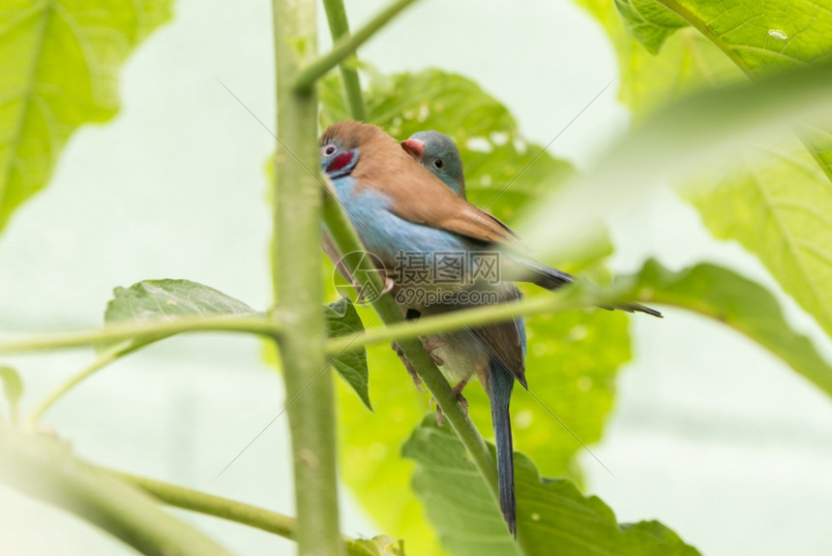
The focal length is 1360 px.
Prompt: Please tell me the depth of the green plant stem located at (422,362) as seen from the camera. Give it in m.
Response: Around 0.497 metres

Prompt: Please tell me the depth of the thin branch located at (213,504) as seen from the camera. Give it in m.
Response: Around 0.421 metres

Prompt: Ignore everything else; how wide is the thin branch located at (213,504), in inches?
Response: Around 0.2 inches

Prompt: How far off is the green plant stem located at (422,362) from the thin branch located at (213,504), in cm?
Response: Around 10.7 centimetres

